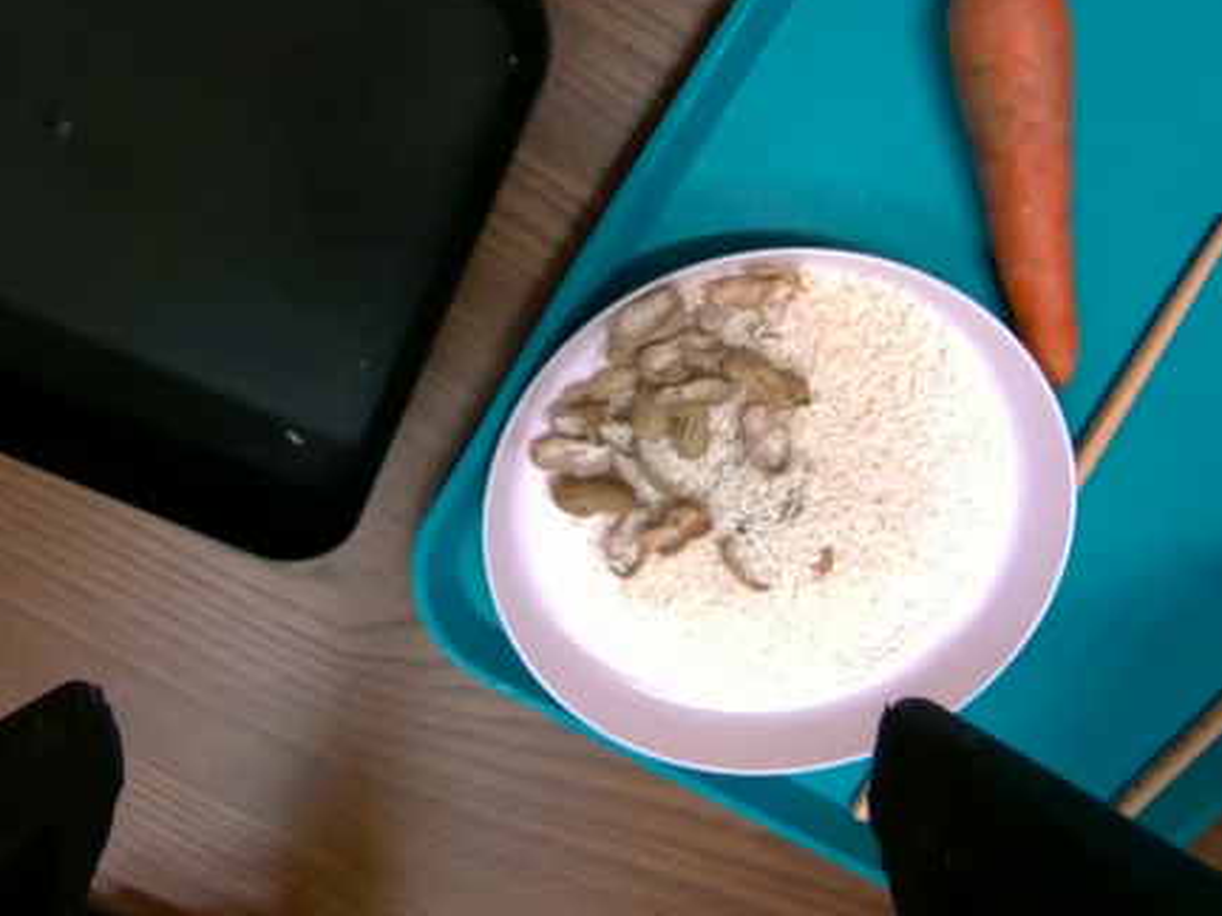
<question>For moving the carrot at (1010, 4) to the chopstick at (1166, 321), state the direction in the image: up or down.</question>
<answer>down</answer>
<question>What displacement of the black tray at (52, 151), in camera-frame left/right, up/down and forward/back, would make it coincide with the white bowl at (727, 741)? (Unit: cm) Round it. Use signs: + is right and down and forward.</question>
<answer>(22, 20, 4)</answer>
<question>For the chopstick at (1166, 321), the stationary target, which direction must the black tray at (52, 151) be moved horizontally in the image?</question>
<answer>right</answer>
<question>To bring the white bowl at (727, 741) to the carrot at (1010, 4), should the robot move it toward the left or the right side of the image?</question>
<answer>right</answer>
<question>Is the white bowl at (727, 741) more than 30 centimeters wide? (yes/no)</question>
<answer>no</answer>
